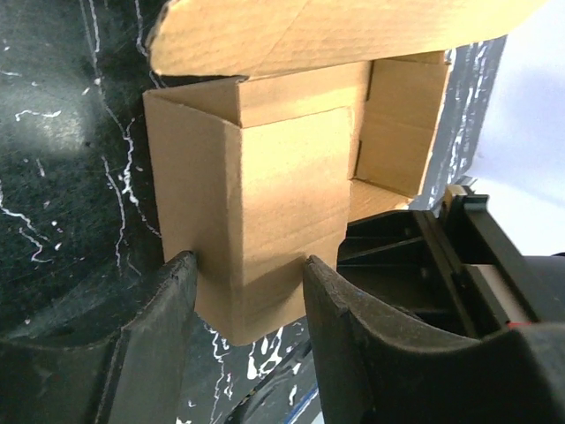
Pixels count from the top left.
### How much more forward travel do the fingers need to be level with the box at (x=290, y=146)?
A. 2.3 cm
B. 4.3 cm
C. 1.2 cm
C

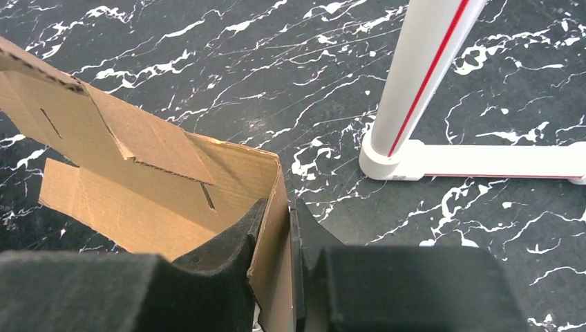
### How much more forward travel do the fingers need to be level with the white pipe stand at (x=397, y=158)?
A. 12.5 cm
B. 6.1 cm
B

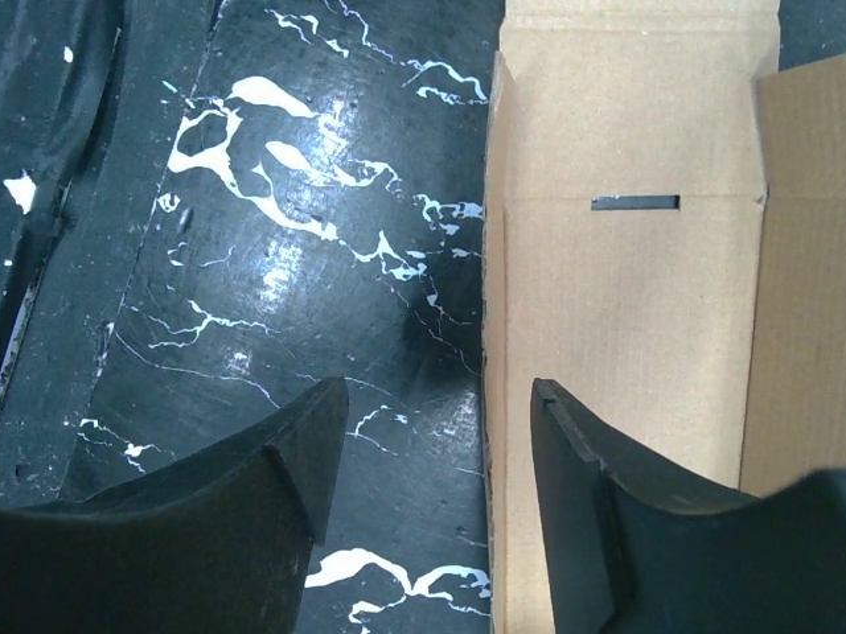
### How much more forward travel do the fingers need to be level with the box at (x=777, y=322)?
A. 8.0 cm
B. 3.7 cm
B

